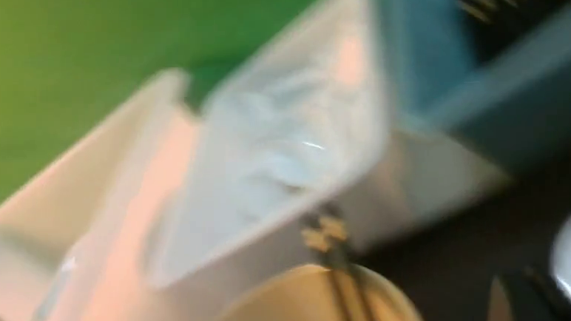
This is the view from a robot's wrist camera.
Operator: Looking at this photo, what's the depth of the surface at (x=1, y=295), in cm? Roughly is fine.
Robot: The surface at (x=1, y=295) sits about 84 cm away.
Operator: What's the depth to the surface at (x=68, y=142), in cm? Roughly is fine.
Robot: Somewhere near 86 cm.
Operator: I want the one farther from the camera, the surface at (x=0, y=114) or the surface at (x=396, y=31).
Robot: Farther: the surface at (x=0, y=114)
